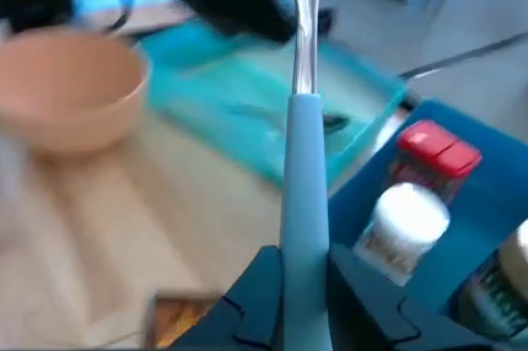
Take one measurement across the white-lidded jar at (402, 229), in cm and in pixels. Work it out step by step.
Physical size ≈ 4.2 cm
Edges: (374, 208), (429, 249)
Size in pixels = sqrt((429 - 374)^2 + (249 - 208)^2) = 69 px
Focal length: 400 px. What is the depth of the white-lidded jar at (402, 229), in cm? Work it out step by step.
Distance from the camera = focal length * physical size / size in pixels = 400 * 4.2 / 69 = 24.3 cm
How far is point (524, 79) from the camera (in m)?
2.507
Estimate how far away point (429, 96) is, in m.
2.204
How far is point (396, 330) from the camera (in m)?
0.063
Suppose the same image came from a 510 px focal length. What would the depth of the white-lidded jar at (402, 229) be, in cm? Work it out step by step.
Distance from the camera = focal length * physical size / size in pixels = 510 * 4.2 / 69 = 31.0 cm
